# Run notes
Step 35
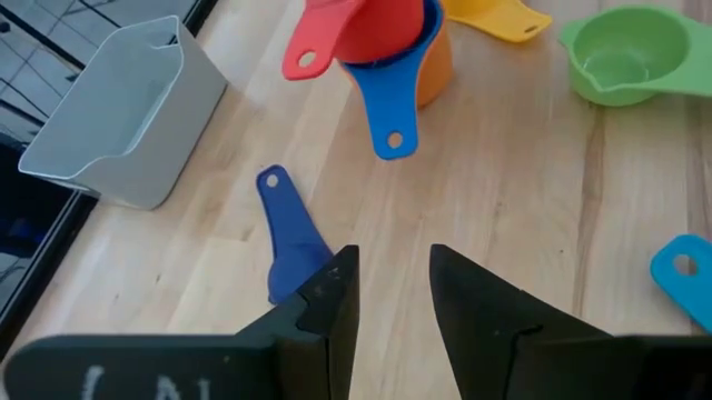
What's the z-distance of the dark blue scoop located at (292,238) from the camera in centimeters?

Looks like 27.9 cm.

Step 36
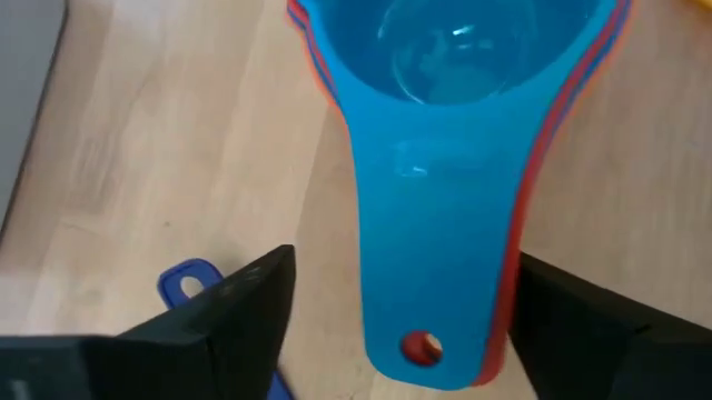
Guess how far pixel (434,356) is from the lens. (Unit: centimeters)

The depth is 8.9 cm.

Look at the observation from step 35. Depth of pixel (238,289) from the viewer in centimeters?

Depth: 28.0 cm.

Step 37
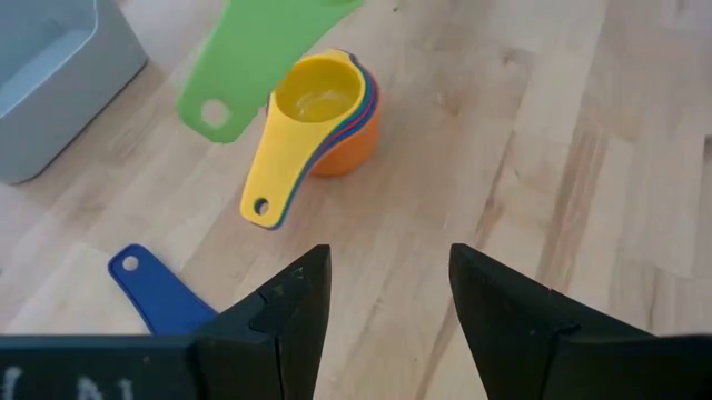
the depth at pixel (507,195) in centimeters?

Depth: 27.5 cm.

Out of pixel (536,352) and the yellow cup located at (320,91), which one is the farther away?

Probably the yellow cup located at (320,91).

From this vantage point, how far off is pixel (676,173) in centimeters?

27.3 cm from the camera.

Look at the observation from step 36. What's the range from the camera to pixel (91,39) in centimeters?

Around 19.9 cm.

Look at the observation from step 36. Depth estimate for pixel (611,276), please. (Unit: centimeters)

Its depth is about 11.9 cm.

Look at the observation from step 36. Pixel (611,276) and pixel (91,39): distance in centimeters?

Best guess: 27.3 cm.

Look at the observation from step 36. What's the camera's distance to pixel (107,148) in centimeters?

The depth is 18.7 cm.

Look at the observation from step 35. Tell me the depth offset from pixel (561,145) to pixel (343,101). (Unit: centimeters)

10.0 cm more distance.

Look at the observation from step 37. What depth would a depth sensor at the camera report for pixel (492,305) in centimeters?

About 7.9 cm.

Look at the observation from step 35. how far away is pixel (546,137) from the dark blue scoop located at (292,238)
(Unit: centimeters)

Best guess: 19.4 cm.

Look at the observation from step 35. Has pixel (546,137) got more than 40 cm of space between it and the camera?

no

